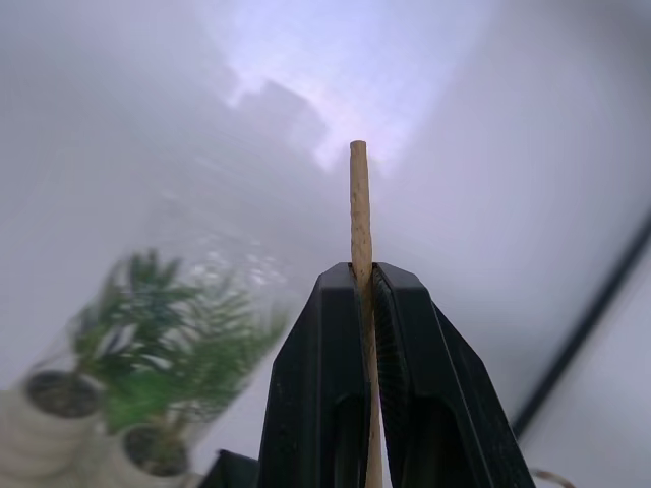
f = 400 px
* **the surface at x=312, y=296 distance from viewpoint:** 79 millimeters
* **3D distance between the surface at x=462, y=359 and the surface at x=312, y=296:** 29 millimeters
* **farther from viewpoint the surface at x=348, y=323 vs the surface at x=286, y=37:** the surface at x=286, y=37
* **the surface at x=462, y=359 z distance from camera:** 68 millimeters
* **the surface at x=340, y=340 z-depth:** 67 millimeters
